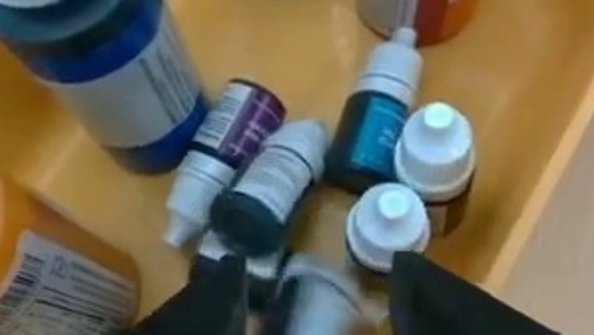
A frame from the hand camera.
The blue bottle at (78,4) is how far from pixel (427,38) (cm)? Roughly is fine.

Approximately 11 centimetres.

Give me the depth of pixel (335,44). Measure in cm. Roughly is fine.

About 20 centimetres.

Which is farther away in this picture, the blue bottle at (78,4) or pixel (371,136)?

Pixel (371,136) is the farther one.

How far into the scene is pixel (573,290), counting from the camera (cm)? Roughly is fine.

Close to 17 centimetres.

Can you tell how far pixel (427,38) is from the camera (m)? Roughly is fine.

Roughly 0.19 metres from the viewpoint.

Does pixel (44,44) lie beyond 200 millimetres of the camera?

No.

